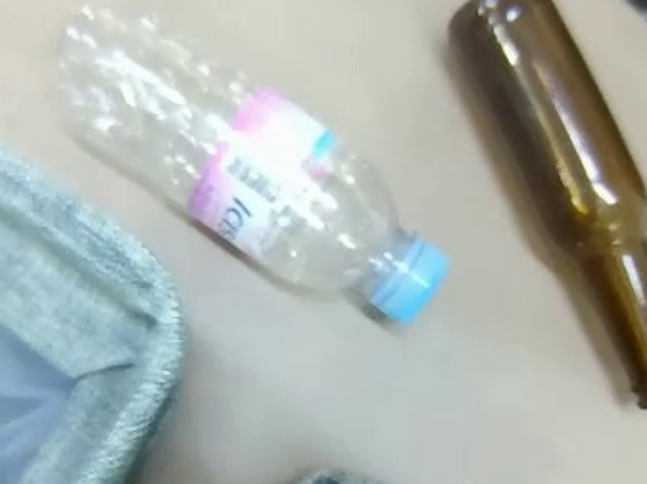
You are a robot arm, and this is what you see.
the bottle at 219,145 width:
5.4 cm.
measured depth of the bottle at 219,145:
23.6 cm.
